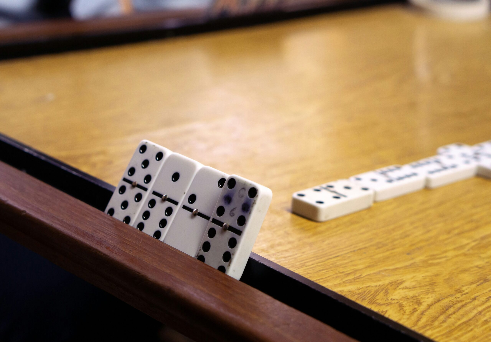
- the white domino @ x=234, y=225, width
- Just about 2.4 cm.
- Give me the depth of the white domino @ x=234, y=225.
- 34.7 cm, roughly.
